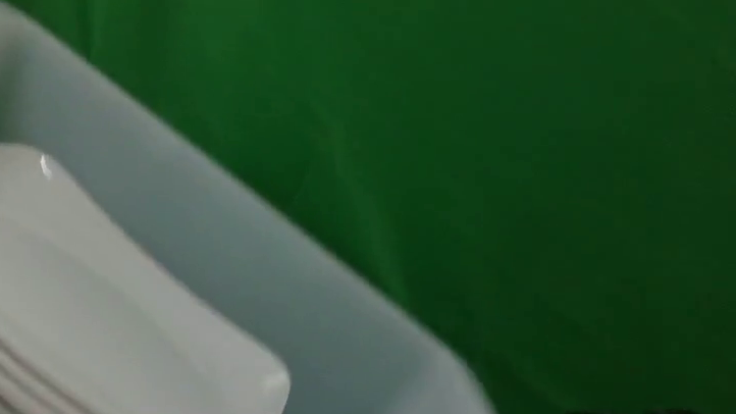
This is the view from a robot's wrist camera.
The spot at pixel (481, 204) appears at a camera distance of 68 cm.
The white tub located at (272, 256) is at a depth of 62 cm.
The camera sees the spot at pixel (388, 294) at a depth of 69 cm.
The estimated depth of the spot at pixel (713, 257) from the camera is 67 cm.
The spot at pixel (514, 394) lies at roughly 73 cm from the camera.
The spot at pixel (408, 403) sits 64 cm from the camera.
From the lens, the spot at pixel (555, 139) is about 66 cm away.
